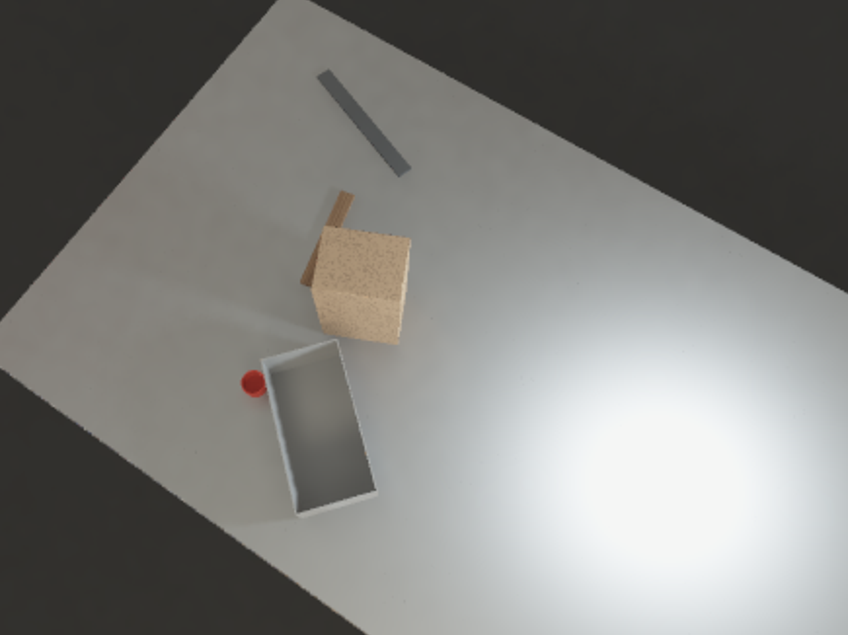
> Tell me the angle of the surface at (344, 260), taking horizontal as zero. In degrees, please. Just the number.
0
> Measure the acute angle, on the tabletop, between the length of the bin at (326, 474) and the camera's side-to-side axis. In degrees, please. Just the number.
73
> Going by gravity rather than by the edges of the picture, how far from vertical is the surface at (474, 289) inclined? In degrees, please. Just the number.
90
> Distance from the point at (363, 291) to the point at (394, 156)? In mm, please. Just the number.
359
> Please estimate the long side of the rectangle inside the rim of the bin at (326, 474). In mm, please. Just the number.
201
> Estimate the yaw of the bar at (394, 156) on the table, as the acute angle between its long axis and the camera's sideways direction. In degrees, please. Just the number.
53
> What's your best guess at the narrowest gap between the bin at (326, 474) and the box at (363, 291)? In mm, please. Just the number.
26
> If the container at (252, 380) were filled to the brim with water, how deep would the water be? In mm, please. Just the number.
20
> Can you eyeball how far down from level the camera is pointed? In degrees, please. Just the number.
73
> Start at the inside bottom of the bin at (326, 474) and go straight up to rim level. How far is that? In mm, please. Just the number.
86
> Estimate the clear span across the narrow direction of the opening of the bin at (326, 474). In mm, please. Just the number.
102
